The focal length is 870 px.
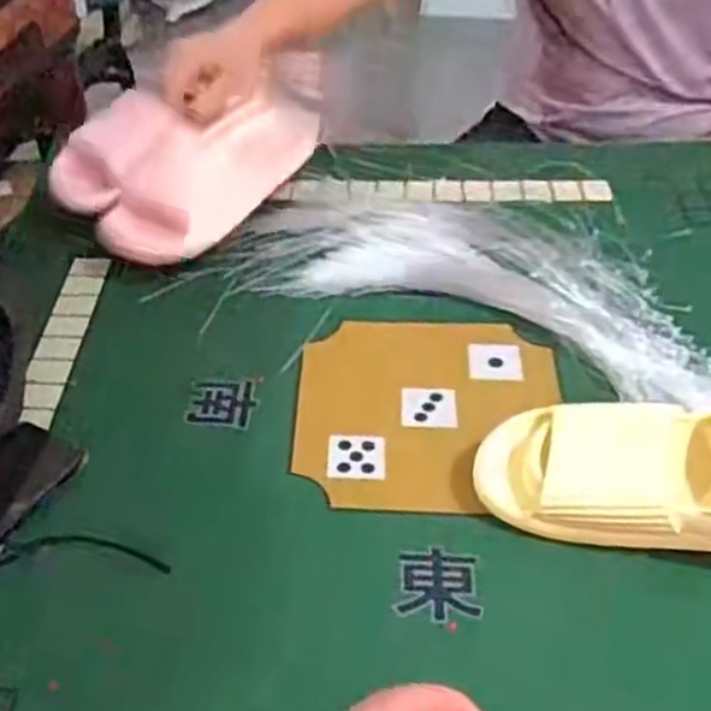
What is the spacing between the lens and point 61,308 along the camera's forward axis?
32.57 inches

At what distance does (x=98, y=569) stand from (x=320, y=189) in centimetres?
53.9

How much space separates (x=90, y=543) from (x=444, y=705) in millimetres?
297

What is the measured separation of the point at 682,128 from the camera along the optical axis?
123.4cm

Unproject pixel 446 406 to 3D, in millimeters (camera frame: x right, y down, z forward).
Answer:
(74, 42, 722)

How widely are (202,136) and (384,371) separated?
0.305m

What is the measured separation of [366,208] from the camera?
3.141 ft

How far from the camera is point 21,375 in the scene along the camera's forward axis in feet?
2.391

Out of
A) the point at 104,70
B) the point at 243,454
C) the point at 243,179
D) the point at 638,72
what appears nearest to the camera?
the point at 243,454

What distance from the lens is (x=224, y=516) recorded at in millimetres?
622

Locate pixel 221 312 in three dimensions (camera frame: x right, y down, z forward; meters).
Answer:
(-0.124, -0.040, 0.805)

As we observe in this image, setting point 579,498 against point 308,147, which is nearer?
point 579,498

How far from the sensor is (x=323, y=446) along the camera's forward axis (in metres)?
0.689

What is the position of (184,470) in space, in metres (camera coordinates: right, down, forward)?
(-0.131, 0.088, 0.653)

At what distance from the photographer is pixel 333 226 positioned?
3.037 feet

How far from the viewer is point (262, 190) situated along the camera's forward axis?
876mm

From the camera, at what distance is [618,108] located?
1.246 metres

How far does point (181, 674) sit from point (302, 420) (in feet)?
0.801

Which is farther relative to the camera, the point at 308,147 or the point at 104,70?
the point at 104,70

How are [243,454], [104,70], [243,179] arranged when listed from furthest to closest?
[104,70] → [243,179] → [243,454]

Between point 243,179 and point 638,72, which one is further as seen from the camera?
point 638,72

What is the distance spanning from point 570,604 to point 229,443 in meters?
0.281

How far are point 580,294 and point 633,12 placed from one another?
1.792 ft
